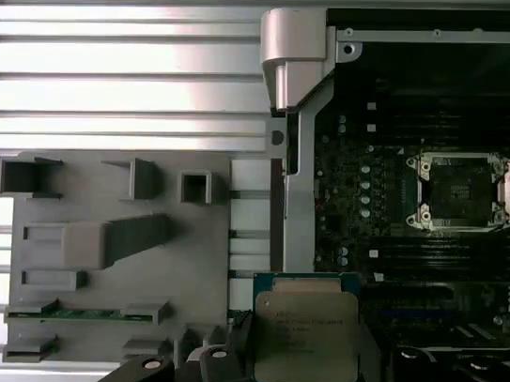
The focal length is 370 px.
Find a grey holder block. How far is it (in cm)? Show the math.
Pixel: (38, 279)
Endpoints: (21, 279), (85, 281)
Span in the image = √((85 − 21)² + (281 − 279)²) = 64 px
Actual span ≈ 6.1 cm
Distance from the camera = focal length × actual span / span in the image = 370 × 6.1 / 64 = 35.3 cm
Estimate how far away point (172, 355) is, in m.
0.353
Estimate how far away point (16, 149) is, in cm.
38.2
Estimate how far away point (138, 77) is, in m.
0.383
